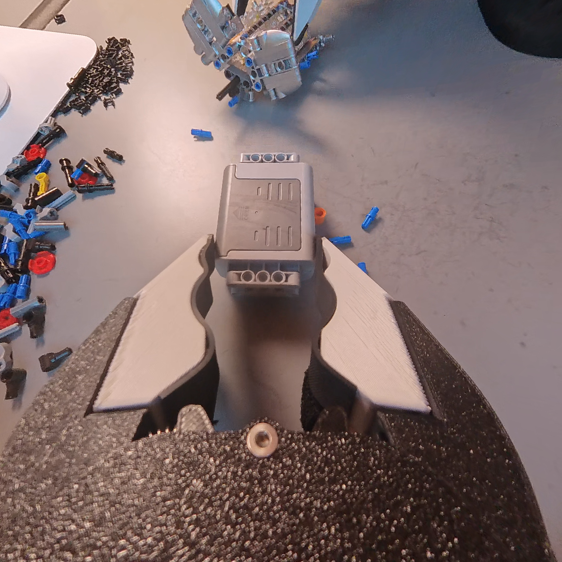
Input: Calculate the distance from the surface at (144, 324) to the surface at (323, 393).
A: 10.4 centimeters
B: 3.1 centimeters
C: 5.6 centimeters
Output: C
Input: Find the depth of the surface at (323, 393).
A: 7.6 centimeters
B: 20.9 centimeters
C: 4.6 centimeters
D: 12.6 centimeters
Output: A
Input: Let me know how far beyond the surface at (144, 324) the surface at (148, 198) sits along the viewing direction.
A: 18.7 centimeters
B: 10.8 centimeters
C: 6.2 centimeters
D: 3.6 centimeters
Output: B
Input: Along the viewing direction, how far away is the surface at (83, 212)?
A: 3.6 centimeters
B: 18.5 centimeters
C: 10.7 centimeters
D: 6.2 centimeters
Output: B
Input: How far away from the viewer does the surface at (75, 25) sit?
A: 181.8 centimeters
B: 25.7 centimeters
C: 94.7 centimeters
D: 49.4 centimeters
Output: B
